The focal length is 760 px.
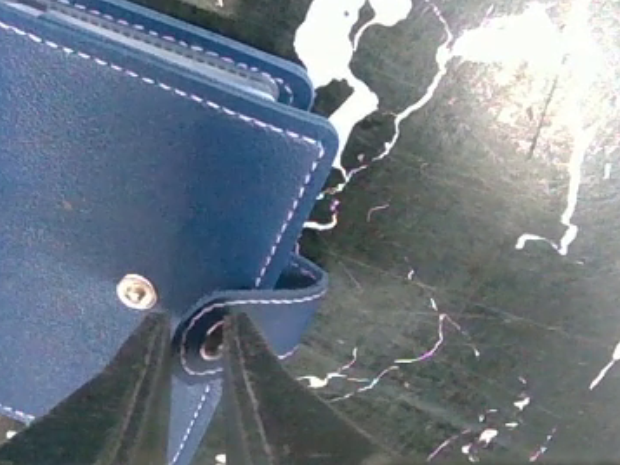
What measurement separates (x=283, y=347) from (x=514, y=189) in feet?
0.185

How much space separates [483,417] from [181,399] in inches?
2.96

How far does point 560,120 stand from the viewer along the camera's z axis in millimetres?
148

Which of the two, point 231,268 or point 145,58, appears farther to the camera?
point 231,268

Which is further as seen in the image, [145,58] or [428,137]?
[428,137]

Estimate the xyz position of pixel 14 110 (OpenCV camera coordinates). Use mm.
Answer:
(-55, -23, 134)

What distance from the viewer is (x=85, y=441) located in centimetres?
8.0

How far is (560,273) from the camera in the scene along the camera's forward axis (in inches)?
6.59

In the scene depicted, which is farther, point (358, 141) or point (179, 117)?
point (358, 141)

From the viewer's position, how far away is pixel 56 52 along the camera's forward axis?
0.127 meters

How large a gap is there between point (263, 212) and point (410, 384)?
0.071 m

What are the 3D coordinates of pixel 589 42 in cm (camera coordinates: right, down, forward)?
(4.9, -3.4, 14.0)

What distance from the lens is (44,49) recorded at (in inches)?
4.99

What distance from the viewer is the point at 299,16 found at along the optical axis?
0.461 ft

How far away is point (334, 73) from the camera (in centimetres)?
14.6

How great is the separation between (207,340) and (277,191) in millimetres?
35

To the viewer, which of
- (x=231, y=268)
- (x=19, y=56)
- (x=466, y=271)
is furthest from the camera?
(x=466, y=271)

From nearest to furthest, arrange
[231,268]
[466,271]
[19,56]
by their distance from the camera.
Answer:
[19,56], [231,268], [466,271]

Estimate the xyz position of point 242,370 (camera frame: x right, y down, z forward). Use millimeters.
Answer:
(-10, 20, 111)

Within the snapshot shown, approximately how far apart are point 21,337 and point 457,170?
102 millimetres

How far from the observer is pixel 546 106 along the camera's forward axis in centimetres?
14.7

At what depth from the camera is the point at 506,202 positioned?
159 millimetres

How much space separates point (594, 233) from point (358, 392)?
0.067 meters
